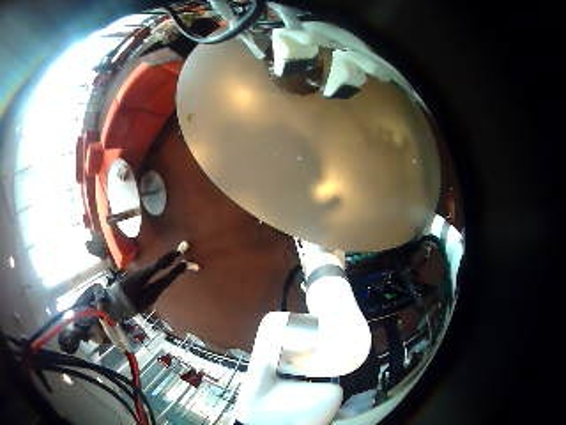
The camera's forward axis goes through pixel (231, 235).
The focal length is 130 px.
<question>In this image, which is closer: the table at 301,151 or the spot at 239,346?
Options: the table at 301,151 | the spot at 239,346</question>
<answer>the table at 301,151</answer>
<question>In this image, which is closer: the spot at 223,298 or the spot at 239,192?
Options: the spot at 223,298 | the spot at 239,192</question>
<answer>the spot at 239,192</answer>
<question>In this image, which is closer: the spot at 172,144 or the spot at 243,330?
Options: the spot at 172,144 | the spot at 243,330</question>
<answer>the spot at 172,144</answer>
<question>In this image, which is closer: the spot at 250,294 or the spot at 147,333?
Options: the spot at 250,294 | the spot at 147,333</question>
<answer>the spot at 250,294</answer>
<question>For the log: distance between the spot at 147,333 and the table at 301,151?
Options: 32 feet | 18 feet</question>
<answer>18 feet</answer>
